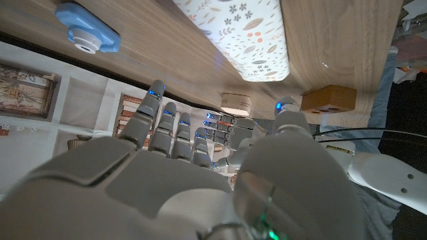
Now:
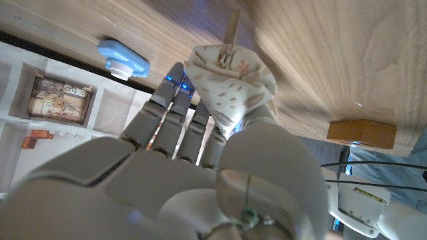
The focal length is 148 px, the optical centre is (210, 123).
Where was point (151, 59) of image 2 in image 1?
[121, 31]
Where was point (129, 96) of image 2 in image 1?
[101, 85]
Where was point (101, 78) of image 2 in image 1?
[66, 65]
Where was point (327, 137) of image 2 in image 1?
[301, 109]
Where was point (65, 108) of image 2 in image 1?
[21, 99]
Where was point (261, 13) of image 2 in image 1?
out of view
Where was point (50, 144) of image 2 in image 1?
[4, 141]
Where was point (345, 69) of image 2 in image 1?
[311, 17]
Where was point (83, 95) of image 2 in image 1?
[45, 84]
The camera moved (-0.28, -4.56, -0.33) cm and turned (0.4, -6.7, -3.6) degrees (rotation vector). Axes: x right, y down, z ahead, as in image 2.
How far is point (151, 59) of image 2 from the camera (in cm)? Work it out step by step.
In image 1: (121, 31)
Lens distortion: small, but non-square pixels can throw off triangulation
Depth ≈ 28.5 cm
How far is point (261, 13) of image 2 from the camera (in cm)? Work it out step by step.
In image 1: out of view, so can't triangulate
Depth ≈ 11.3 cm
